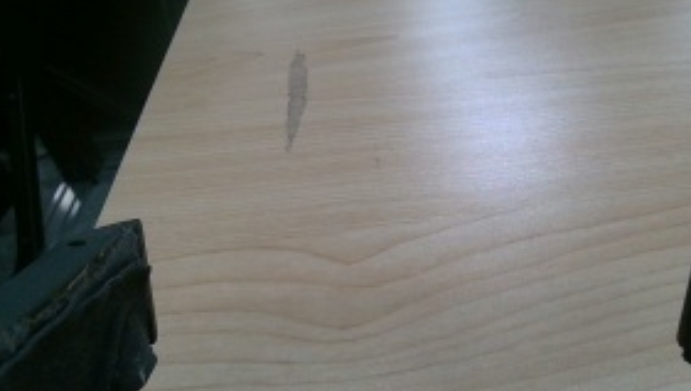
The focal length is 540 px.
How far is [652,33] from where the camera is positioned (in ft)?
0.86

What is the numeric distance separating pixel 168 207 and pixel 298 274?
0.211ft

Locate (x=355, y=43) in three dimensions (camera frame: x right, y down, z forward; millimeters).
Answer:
(5, -81, 292)

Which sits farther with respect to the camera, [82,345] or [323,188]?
[323,188]

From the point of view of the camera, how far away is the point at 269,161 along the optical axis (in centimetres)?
21.6

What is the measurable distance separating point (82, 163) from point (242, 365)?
52.42 inches

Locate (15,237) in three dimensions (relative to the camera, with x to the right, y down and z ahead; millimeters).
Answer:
(-695, 89, 1137)

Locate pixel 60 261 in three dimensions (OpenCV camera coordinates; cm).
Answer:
(-3.9, 0.9, 7.4)

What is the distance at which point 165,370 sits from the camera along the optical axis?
14.5cm

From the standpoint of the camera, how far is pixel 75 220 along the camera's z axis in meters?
1.26

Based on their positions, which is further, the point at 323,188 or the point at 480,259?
the point at 323,188

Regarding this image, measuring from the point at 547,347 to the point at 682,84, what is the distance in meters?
0.15

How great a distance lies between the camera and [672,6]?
28.4cm

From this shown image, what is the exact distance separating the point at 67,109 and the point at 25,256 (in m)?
0.35

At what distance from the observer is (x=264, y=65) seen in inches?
11.15

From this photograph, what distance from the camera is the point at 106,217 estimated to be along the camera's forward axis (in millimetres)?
201

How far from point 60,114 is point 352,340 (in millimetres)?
1299

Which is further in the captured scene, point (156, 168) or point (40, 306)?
point (156, 168)

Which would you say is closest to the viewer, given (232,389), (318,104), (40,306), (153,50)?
(40,306)

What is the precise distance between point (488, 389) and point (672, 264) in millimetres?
70

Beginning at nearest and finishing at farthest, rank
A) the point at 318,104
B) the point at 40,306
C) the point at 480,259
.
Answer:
the point at 40,306 < the point at 480,259 < the point at 318,104

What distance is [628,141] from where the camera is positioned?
0.20 metres

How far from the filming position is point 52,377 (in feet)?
0.21
